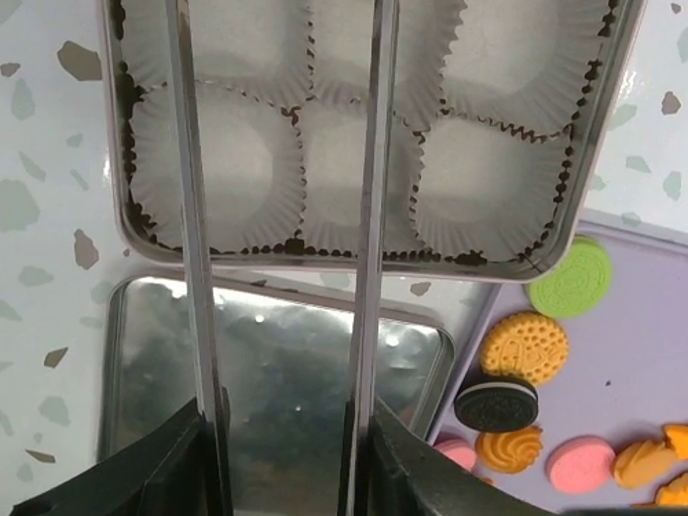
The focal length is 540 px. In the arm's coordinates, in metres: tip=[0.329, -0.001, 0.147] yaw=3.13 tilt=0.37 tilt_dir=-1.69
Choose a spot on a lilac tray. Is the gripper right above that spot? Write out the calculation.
Lilac tray: at (661, 354)
Spot straight below the gripper: (289, 278)
Offset right in the picture ≈ 0.218 m
Offset up in the picture ≈ -0.075 m
Picture right, in the arm's axes = (cos(yaw), sin(yaw)) = (cos(3.13), sin(3.13)) = (-1.000, 0.012)
Picture up, in the arm's axes = (-sin(yaw), cos(yaw)) = (-0.012, -1.000)
Move = offset right · picture right + offset up · picture up = 0.218 · (-1.000, 0.012) + (-0.075) · (-0.012, -1.000) = (-0.217, 0.078) m
Target = tip + move = (0.329, -0.001) + (-0.217, 0.078) = (0.112, 0.077) m
Distance to move = √((-0.217)² + 0.078²) = 0.231 m
Lined up (within 0.02 m)? 0.231 ≥ 0.02, so no
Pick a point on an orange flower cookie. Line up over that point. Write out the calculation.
Orange flower cookie: at (526, 346)
Spot straight below the gripper: (289, 278)
Offset right in the picture ≈ 0.129 m
Offset up in the picture ≈ -0.061 m
Picture right, in the arm's axes = (cos(yaw), sin(yaw)) = (cos(3.13), sin(3.13)) = (-1.000, 0.012)
Picture up, in the arm's axes = (-sin(yaw), cos(yaw)) = (-0.012, -1.000)
Move = offset right · picture right + offset up · picture up = 0.129 · (-1.000, 0.012) + (-0.061) · (-0.012, -1.000) = (-0.128, 0.063) m
Target = tip + move = (0.329, -0.001) + (-0.128, 0.063) = (0.201, 0.062) m
Distance to move = √((-0.128)² + 0.063²) = 0.143 m
Lined up to begin with (within 0.02 m)? 0.143 ≥ 0.02, so no
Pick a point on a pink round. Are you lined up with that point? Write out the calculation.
Pink round: at (578, 464)
Spot straight below the gripper: (289, 278)
Offset right in the picture ≈ 0.184 m
Offset up in the picture ≈ -0.154 m
Picture right, in the arm's axes = (cos(yaw), sin(yaw)) = (cos(3.13), sin(3.13)) = (-1.000, 0.012)
Picture up, in the arm's axes = (-sin(yaw), cos(yaw)) = (-0.012, -1.000)
Move = offset right · picture right + offset up · picture up = 0.184 · (-1.000, 0.012) + (-0.154) · (-0.012, -1.000) = (-0.182, 0.156) m
Target = tip + move = (0.329, -0.001) + (-0.182, 0.156) = (0.147, 0.155) m
Distance to move = √((-0.182)² + 0.156²) = 0.240 m
Lined up (within 0.02 m)? 0.240 ≥ 0.02, so no
